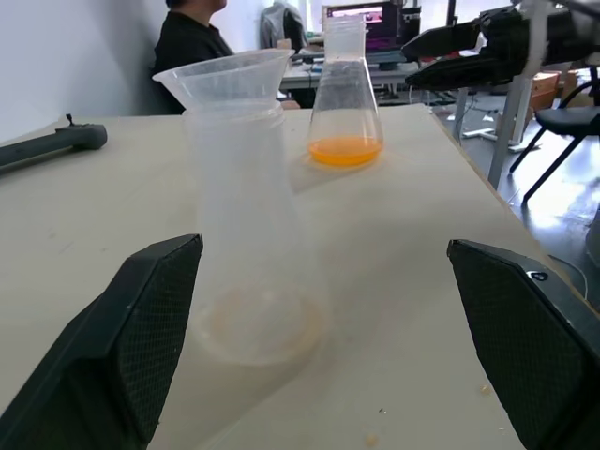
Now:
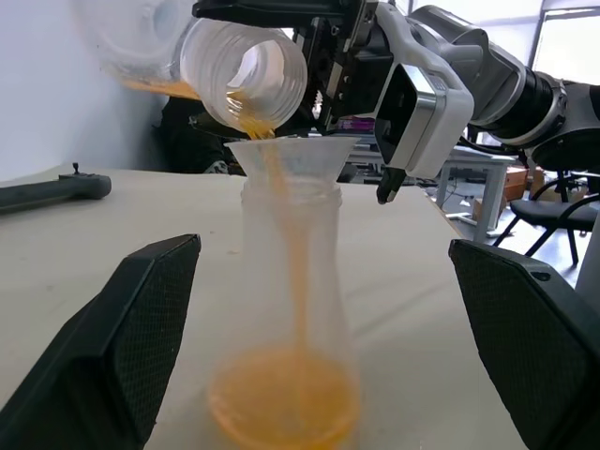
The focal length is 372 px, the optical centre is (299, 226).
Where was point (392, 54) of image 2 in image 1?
out of view
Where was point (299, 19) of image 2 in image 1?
out of view
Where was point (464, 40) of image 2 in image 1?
out of view
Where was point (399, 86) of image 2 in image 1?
out of view
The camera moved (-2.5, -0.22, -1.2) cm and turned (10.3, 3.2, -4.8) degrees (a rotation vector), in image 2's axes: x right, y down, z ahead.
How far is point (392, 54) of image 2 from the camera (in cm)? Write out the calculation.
Match in image 1: out of view, so can't triangulate
Estimated depth ≈ 18.0 cm
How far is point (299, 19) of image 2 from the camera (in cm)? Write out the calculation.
Match in image 1: out of view, so can't triangulate
Estimated depth ≈ 16.8 cm
